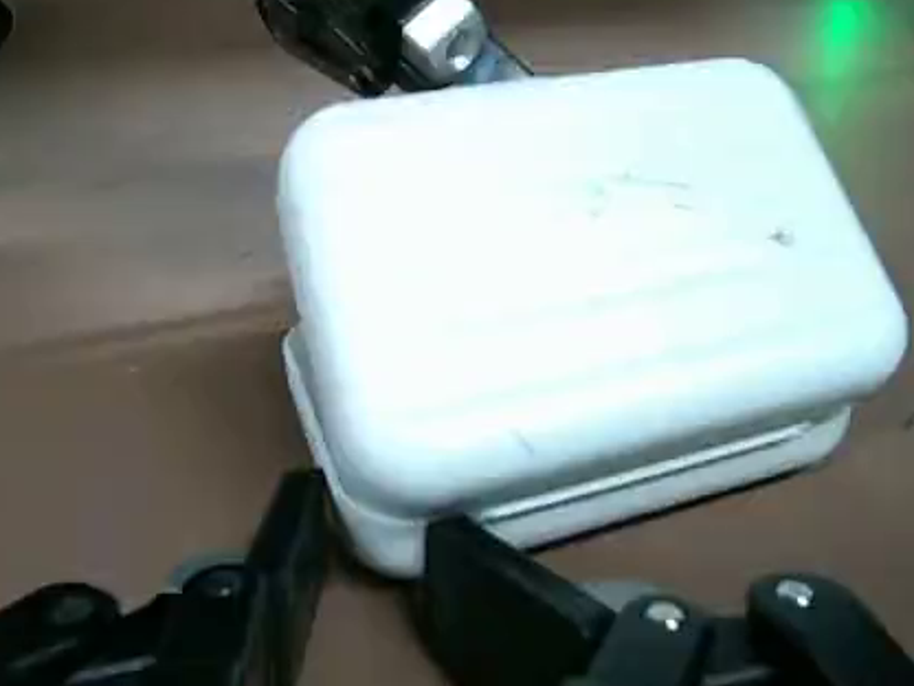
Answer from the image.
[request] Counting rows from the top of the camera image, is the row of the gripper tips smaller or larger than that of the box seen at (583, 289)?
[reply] larger
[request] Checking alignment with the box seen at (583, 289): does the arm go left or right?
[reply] right
